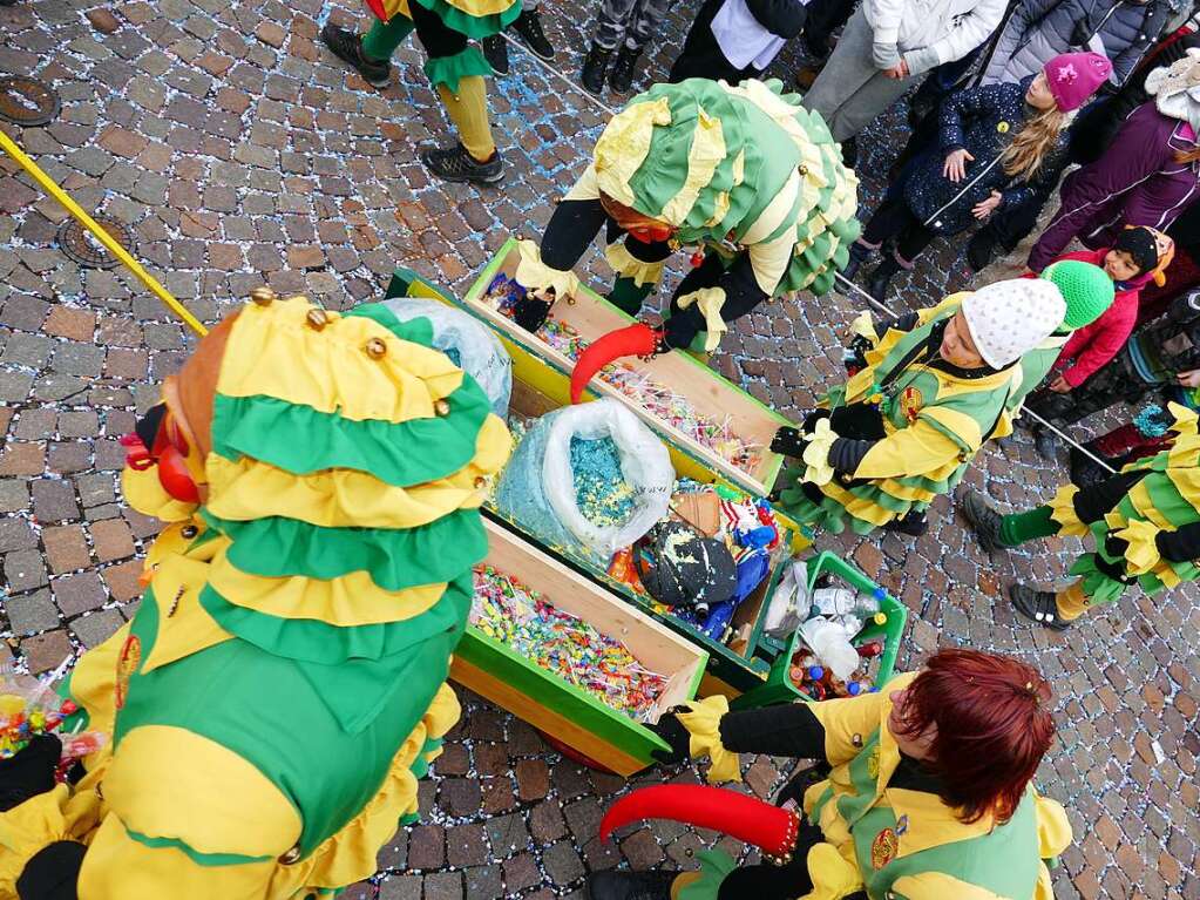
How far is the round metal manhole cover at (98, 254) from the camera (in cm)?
383.6
